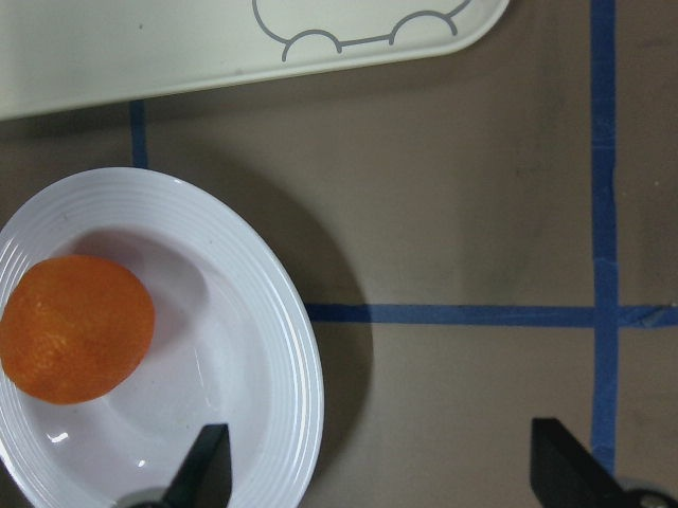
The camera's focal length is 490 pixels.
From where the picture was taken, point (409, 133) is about 240 mm away.
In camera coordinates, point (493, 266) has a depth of 236 mm.
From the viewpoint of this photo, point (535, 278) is 231 mm away.
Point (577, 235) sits 224 mm from the camera.
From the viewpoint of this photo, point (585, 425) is 232 mm away.
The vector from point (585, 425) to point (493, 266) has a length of 87 mm.
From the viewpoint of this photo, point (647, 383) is 223 mm away.
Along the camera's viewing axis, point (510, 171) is 229 mm out.
